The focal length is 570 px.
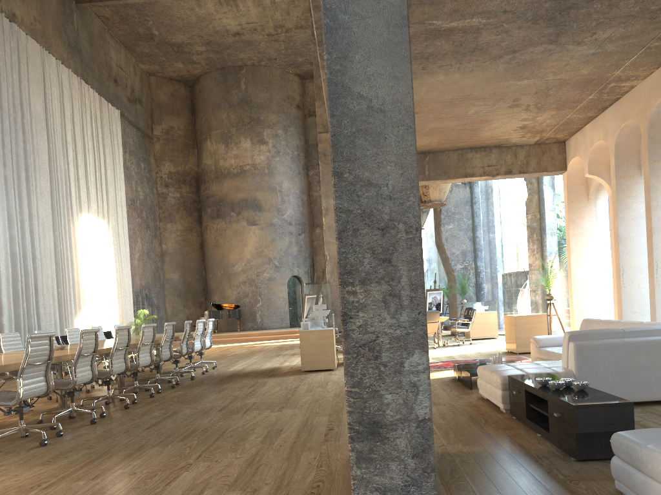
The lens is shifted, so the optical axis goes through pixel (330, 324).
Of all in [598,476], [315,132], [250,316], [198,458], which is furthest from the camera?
[315,132]

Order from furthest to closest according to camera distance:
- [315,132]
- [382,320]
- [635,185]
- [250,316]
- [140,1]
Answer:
1. [315,132]
2. [250,316]
3. [140,1]
4. [635,185]
5. [382,320]

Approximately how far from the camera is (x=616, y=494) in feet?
9.86

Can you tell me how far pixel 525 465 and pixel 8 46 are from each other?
619 inches

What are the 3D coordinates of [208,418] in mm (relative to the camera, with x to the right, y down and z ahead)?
(-1289, 997, 5977)

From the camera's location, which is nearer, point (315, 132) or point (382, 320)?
point (382, 320)

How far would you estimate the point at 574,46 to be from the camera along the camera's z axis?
6.39 metres

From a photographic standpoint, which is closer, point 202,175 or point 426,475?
point 426,475

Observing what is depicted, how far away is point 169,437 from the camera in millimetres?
5159

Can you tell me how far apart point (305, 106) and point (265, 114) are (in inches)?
99.6

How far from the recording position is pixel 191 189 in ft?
83.8

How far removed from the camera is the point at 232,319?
24.5m

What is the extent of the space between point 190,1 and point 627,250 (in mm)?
16793

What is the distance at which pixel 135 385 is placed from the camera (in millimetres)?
8013

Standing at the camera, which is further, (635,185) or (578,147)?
(578,147)

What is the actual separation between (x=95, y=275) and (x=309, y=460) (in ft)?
51.1

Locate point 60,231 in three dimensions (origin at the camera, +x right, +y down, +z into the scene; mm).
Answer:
(-7476, -2578, 15699)

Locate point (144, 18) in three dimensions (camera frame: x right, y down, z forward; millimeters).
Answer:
(-6470, -10638, 19709)

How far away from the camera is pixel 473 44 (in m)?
6.17

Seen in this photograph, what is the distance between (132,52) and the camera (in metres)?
22.2

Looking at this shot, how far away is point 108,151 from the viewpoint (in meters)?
19.3

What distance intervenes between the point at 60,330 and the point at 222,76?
14014 millimetres

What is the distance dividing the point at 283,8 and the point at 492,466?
20113mm
